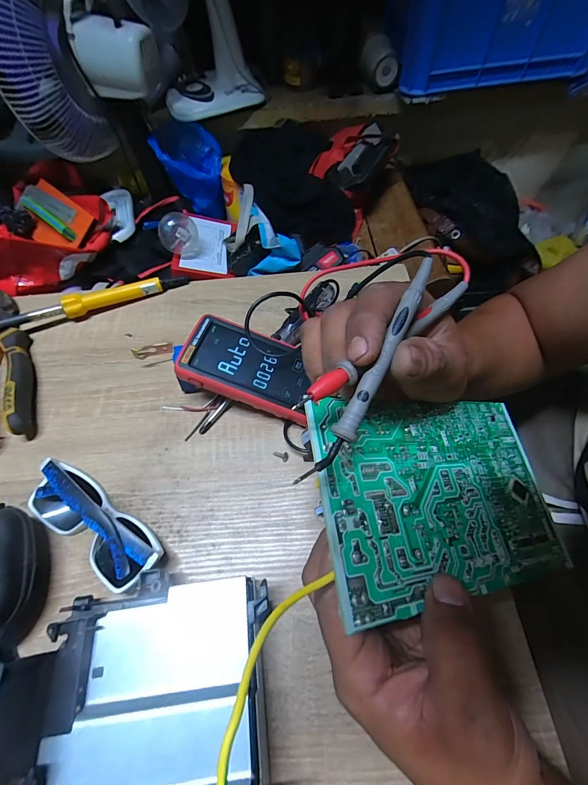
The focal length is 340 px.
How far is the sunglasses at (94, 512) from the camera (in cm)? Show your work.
Opposite edges: (42, 463), (149, 570)
Actual size: about 12.8 cm
Size in pixels = sqrt((149 - 42)^2 + (570 - 463)^2) = 151 px
Distance = focal length * actual size / size in pixels = 340 * 12.8 / 151 = 28.8 cm
